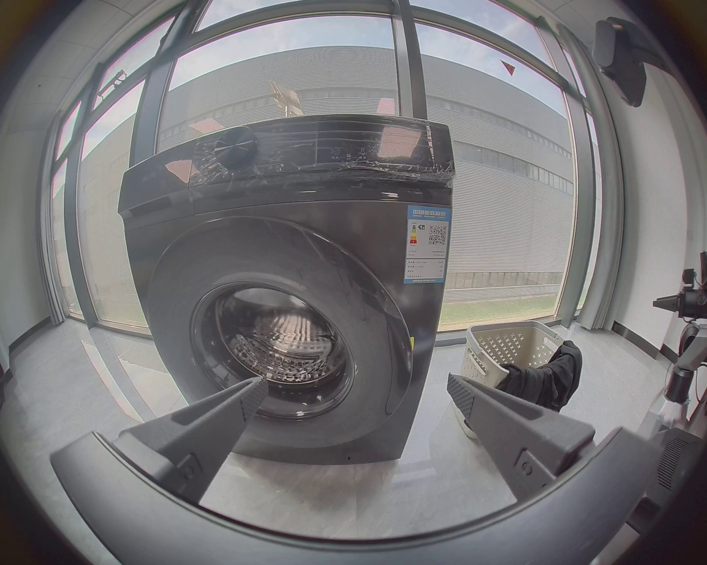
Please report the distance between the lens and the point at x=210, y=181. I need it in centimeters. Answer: 20.3 cm
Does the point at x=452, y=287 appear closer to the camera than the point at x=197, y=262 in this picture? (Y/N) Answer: N
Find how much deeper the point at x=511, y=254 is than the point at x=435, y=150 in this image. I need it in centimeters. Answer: 75.3 cm
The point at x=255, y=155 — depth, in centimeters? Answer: 19.9 cm
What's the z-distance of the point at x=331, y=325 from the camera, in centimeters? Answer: 27.4 cm
